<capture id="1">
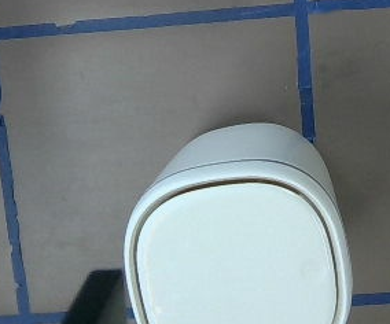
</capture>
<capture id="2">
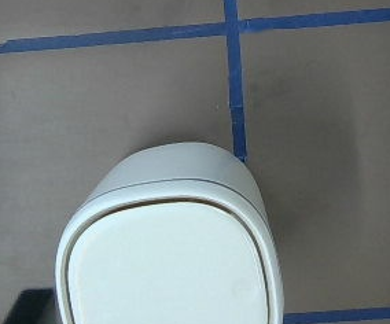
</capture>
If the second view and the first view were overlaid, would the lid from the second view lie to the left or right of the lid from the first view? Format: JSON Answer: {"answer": "left"}
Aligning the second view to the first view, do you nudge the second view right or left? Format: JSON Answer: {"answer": "right"}
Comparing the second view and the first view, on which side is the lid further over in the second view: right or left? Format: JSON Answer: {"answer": "left"}
